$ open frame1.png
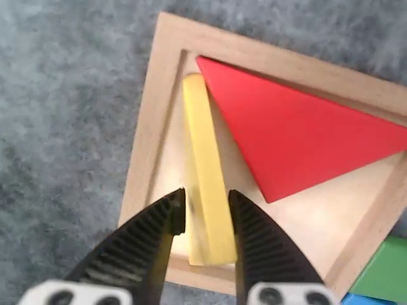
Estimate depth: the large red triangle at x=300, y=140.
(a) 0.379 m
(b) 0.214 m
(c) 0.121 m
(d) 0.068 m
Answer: (c) 0.121 m
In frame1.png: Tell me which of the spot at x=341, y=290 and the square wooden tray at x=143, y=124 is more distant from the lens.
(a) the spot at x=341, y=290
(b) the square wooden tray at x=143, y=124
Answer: (a) the spot at x=341, y=290
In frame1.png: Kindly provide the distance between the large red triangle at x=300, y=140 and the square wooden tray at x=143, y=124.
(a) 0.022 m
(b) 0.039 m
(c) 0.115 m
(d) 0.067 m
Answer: (d) 0.067 m
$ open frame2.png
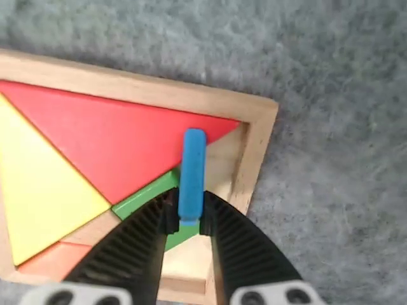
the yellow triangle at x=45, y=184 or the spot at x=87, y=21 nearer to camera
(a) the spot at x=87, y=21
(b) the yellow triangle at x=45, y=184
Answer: (a) the spot at x=87, y=21
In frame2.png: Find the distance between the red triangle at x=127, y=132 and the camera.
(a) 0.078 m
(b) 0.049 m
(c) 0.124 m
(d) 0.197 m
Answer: (c) 0.124 m
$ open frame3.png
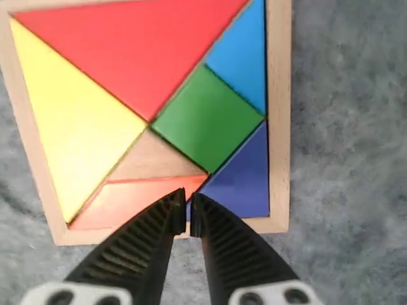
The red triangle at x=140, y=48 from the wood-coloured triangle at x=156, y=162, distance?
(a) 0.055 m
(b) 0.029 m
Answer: (a) 0.055 m
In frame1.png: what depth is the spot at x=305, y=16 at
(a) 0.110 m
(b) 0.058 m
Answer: (a) 0.110 m
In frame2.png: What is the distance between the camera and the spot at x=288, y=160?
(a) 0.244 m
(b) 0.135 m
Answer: (b) 0.135 m
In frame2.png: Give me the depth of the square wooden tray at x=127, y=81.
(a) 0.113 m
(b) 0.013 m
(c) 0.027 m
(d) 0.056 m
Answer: (a) 0.113 m
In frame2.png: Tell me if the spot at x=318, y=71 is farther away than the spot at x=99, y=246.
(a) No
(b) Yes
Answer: (b) Yes
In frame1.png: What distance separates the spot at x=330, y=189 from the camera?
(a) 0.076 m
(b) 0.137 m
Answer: (b) 0.137 m
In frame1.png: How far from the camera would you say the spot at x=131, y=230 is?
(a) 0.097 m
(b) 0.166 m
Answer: (a) 0.097 m
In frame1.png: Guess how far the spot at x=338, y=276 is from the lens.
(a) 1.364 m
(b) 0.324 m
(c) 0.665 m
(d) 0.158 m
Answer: (d) 0.158 m
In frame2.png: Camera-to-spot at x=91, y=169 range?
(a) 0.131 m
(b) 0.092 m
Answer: (a) 0.131 m
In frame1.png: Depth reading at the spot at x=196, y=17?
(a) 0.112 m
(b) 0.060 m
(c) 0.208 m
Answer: (a) 0.112 m
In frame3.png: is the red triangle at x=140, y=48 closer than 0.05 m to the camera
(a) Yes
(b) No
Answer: (b) No
